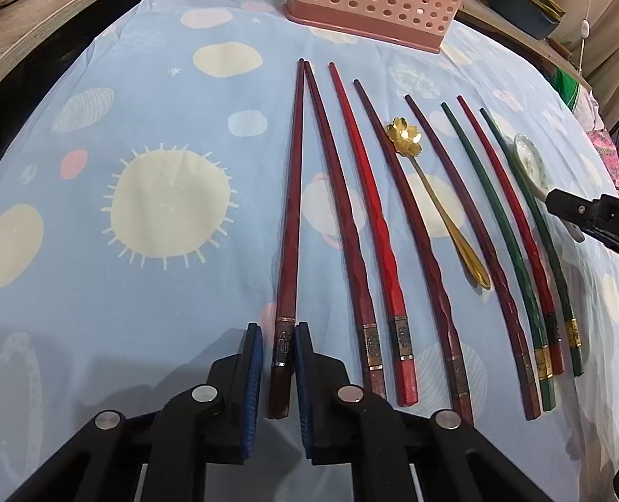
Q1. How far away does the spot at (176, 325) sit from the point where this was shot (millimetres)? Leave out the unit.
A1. 115

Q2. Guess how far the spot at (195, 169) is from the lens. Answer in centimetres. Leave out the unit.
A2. 15.0

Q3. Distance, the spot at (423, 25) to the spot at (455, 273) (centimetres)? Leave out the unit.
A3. 28.4

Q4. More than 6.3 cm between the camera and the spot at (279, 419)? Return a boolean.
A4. true

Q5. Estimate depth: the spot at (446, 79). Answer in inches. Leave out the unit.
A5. 10.3

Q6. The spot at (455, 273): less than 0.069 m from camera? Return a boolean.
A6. false

